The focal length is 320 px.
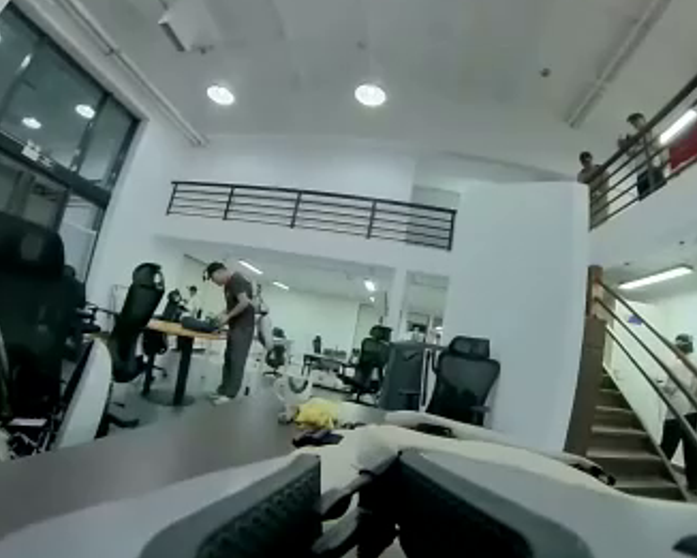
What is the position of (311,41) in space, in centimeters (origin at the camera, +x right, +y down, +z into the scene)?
(-65.5, -411.2, 490.0)

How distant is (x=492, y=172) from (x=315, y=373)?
543.6 centimetres

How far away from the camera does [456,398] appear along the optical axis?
2.297 meters

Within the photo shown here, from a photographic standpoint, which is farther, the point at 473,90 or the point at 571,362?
the point at 473,90

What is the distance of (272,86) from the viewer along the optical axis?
5.929 metres

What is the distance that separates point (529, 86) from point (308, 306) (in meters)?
6.503

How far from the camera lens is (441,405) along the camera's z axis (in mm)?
2370

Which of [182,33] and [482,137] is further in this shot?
[482,137]

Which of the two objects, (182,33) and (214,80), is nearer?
(182,33)

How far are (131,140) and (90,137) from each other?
94.4 centimetres

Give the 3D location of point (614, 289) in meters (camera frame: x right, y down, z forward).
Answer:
(3.290, 0.091, 3.302)

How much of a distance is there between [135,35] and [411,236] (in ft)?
20.043

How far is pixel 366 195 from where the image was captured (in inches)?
243.41

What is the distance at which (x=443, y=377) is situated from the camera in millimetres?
2480

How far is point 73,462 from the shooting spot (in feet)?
0.985

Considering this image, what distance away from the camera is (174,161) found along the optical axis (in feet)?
21.131

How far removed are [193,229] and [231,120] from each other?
2.716 m

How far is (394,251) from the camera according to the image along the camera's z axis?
5808mm

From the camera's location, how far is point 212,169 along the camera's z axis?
21.826 ft

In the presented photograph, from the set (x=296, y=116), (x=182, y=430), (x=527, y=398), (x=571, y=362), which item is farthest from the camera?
(x=296, y=116)

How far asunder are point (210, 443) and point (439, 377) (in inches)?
90.34

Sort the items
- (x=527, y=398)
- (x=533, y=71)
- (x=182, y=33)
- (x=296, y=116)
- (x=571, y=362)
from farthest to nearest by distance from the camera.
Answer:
(x=296, y=116)
(x=533, y=71)
(x=182, y=33)
(x=527, y=398)
(x=571, y=362)

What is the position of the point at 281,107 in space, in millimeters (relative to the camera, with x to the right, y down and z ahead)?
(-1447, -3691, 6470)
